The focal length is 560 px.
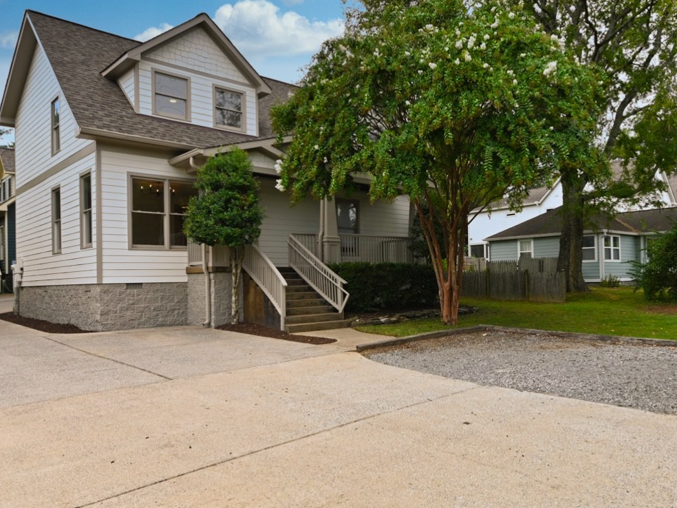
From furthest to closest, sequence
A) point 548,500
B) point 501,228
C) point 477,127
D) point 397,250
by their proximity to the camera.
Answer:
point 501,228, point 397,250, point 477,127, point 548,500

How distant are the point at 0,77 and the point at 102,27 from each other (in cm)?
2552

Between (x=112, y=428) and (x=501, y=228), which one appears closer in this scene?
(x=112, y=428)

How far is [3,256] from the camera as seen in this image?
81.4 feet

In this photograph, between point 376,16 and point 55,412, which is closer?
point 55,412

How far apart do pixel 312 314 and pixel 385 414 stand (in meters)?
6.75

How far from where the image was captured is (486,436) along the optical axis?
4.33 metres

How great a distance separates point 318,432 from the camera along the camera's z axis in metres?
4.70

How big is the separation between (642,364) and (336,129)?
649cm

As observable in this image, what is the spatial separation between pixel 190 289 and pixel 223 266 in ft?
3.88

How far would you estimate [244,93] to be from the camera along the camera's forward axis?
15.5 meters

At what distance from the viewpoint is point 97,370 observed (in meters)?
7.91

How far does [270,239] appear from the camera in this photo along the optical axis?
1417cm

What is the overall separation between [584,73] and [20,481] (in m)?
9.57

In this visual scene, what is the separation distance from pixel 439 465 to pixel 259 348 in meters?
5.97

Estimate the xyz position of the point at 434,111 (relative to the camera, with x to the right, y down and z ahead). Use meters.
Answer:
(1.59, -2.27, 8.97)

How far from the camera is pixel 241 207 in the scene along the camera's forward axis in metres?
11.5

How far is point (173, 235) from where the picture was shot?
13.3 meters

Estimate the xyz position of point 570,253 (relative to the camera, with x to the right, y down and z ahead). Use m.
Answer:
(8.26, -0.01, 18.81)

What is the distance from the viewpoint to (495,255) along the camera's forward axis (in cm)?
3075

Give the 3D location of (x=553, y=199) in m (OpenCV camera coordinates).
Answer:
(12.07, -3.00, 29.88)

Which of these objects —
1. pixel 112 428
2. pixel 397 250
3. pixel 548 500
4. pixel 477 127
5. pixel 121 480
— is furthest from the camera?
pixel 397 250
